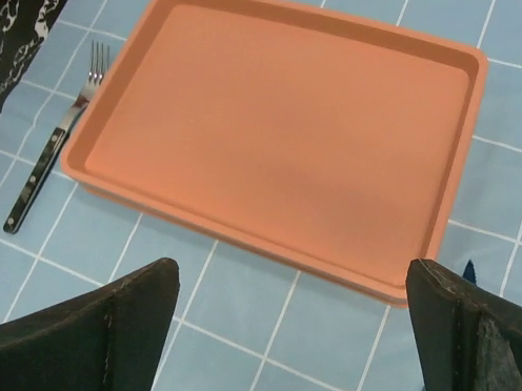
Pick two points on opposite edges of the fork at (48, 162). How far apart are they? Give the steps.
Actual size ≈ 22.0 cm
Opposite edges: (15, 232), (105, 45)
Size in the image = √((105 − 15)² + (232 − 45)²) = 208 px
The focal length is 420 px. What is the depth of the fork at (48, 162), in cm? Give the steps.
Distance = focal length × actual size ÷ size in the image = 420 × 22.0 ÷ 208 = 44.4 cm
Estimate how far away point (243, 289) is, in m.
0.363
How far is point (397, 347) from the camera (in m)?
0.334
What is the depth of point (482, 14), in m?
0.401
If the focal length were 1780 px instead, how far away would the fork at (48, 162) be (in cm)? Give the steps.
Distance = focal length × actual size ÷ size in the image = 1780 × 22.0 ÷ 208 = 188.3 cm
